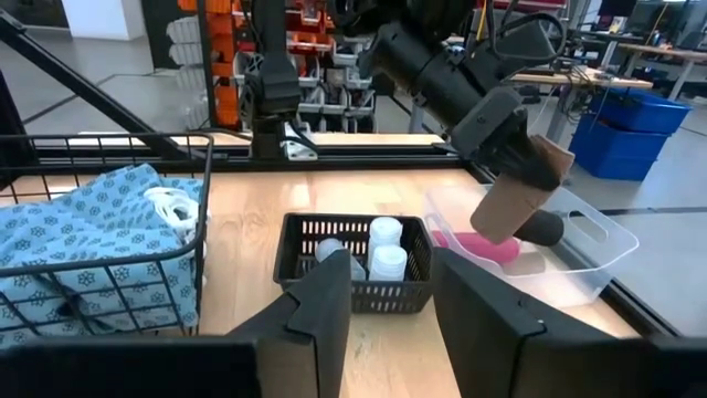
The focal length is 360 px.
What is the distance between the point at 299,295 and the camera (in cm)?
7.3

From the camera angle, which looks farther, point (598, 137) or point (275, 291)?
point (598, 137)

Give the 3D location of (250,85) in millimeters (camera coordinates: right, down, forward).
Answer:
(-152, -167, 515)

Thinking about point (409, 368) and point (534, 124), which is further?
point (534, 124)

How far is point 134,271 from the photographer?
23.0 cm

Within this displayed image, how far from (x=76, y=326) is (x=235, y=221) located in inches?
9.07

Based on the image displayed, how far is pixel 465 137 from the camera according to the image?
261 millimetres

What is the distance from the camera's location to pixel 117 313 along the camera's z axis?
245 mm

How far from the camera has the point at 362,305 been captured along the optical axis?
33.5 cm

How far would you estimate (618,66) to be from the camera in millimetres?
4067

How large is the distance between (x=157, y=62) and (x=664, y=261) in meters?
4.246

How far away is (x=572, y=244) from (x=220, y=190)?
1.560 feet

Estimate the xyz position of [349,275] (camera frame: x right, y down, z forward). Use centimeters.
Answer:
(-0.1, 1.9, 9.0)

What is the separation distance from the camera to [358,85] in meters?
1.982

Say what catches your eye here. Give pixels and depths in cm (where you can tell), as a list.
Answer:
- clear plastic box (563, 260)
- small tray (359, 292): 32.1 cm
- pink roll (477, 245)

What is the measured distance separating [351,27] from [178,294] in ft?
0.904

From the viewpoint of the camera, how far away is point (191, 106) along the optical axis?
242.4 cm

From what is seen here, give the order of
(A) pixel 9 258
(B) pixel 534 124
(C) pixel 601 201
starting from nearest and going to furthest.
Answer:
(A) pixel 9 258 → (C) pixel 601 201 → (B) pixel 534 124
